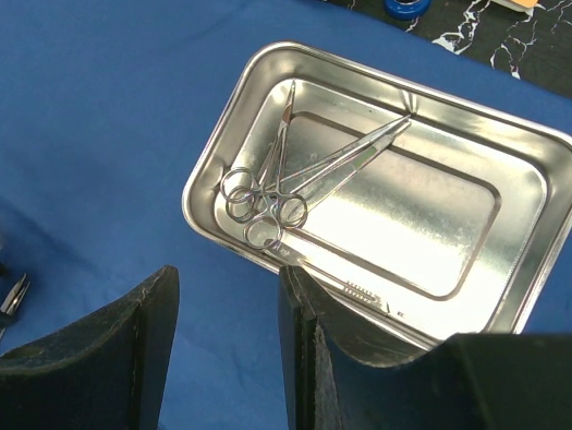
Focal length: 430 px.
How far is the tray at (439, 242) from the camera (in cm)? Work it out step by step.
Physical size: about 23.8 cm
Edge pixels: (224, 111), (550, 268)
Size in pixels = sqrt((550 - 224)^2 + (268 - 111)^2) = 362 px
Depth = focal length * physical size / size in pixels = 430 * 23.8 / 362 = 28.3 cm
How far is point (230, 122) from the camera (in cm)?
33.1
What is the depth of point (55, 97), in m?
0.42
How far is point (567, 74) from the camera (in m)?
0.31
